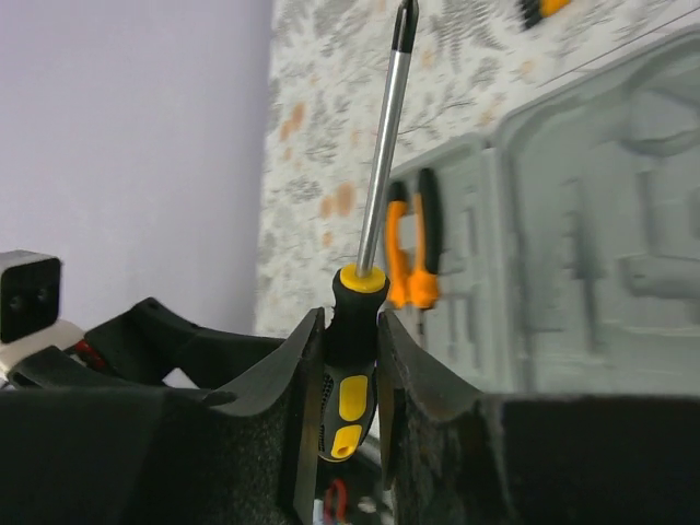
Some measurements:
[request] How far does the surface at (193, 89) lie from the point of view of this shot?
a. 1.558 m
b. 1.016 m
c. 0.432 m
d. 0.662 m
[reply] d
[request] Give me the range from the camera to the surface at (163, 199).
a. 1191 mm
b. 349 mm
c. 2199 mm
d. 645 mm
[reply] d
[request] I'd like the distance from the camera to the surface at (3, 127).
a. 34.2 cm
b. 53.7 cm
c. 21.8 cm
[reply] b
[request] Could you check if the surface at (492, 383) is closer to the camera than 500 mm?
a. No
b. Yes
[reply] b
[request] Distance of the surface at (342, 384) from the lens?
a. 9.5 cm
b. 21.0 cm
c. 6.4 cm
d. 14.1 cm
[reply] d
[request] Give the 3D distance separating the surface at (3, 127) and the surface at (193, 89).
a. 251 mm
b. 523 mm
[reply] a
